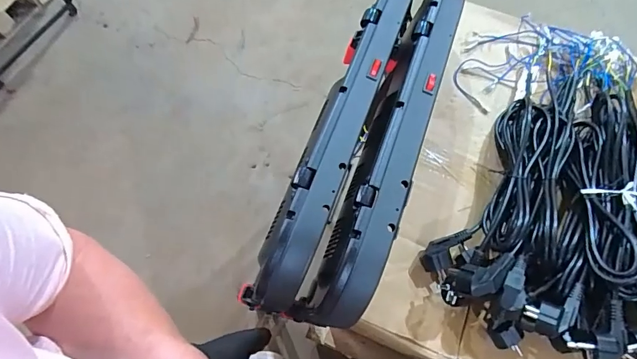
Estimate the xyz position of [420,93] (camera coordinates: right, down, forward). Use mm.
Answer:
(119, -100, 464)

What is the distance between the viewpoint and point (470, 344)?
0.484 meters

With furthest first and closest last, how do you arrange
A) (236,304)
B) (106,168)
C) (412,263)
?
(106,168), (236,304), (412,263)

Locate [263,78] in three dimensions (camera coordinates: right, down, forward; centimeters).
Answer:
(-23.0, -42.5, 170.9)

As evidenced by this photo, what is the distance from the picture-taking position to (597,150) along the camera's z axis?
1.665ft

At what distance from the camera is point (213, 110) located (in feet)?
5.577

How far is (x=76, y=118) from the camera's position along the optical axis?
1.726m

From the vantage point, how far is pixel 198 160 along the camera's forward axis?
1.656m

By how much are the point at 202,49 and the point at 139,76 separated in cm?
29.2

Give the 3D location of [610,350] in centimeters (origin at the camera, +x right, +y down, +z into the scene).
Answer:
(29.4, 17.2, 39.5)

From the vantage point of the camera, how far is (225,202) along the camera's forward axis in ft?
5.227

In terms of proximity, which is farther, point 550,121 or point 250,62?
point 250,62

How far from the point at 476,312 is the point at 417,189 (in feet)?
0.567

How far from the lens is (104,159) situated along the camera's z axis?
1.680 meters

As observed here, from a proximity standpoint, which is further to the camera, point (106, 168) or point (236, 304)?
point (106, 168)

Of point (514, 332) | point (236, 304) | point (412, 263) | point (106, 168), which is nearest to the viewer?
point (514, 332)

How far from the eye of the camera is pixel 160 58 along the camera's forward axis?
1776mm

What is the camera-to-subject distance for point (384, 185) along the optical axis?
1.407 feet

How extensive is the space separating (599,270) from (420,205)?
0.213m

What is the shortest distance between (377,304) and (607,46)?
0.522m

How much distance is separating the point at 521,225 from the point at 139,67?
1.735m

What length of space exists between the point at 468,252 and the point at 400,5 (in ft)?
1.078

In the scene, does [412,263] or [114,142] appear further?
[114,142]
